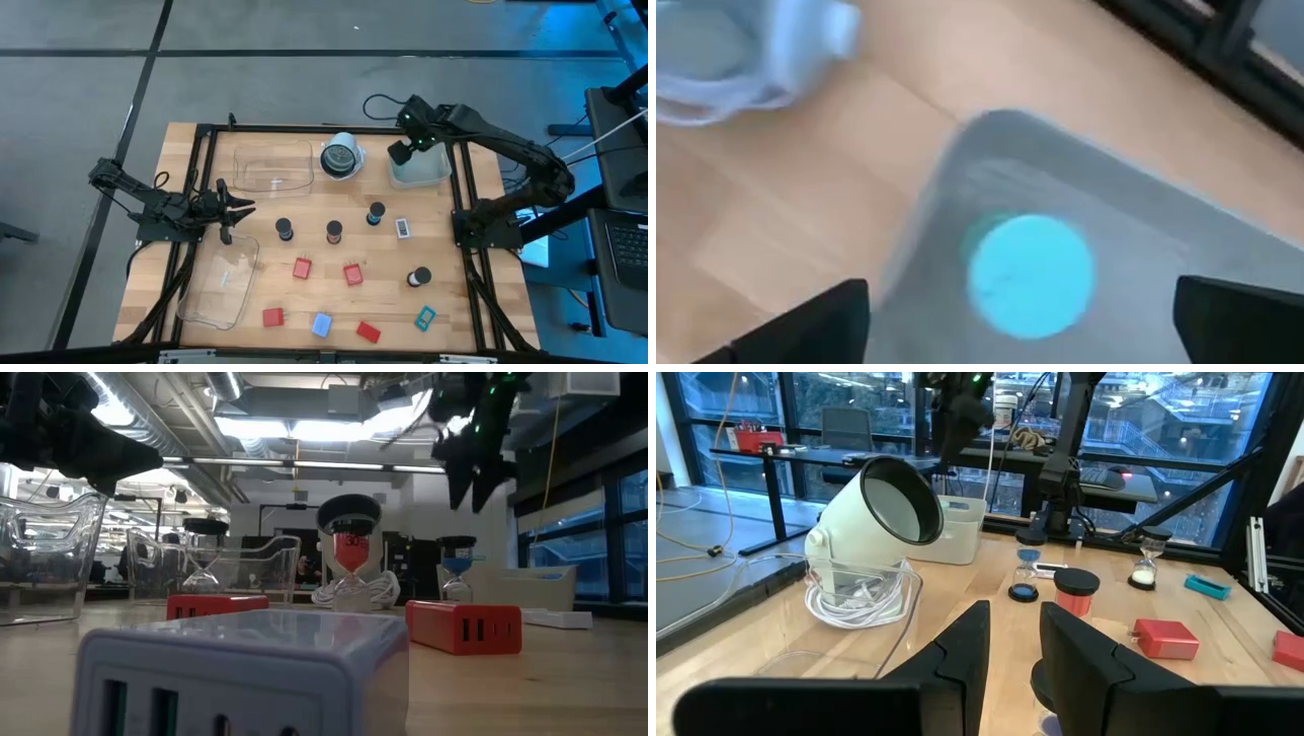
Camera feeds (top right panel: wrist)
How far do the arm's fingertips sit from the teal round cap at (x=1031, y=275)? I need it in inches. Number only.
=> 3.0
